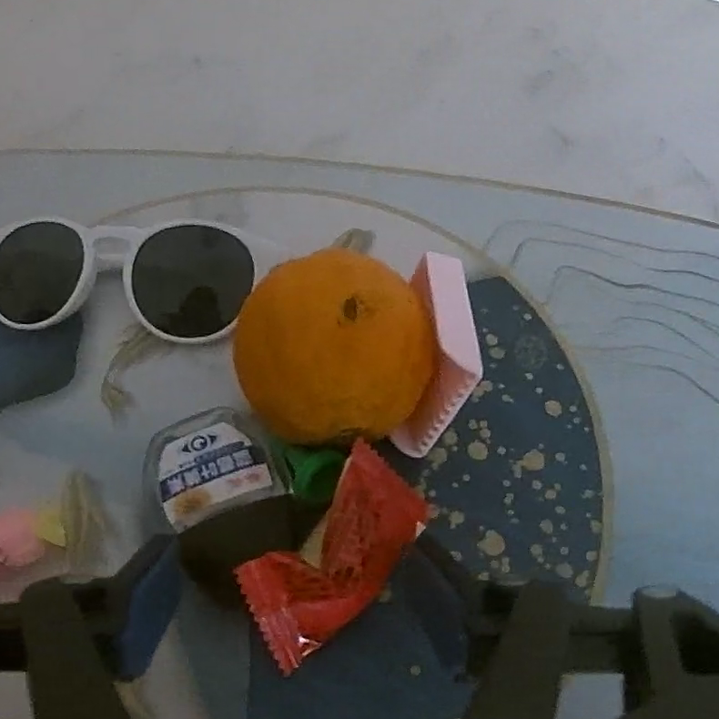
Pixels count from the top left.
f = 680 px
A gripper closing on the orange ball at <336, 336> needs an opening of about 5.2 centimeters.
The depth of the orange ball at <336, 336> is 15.9 centimeters.
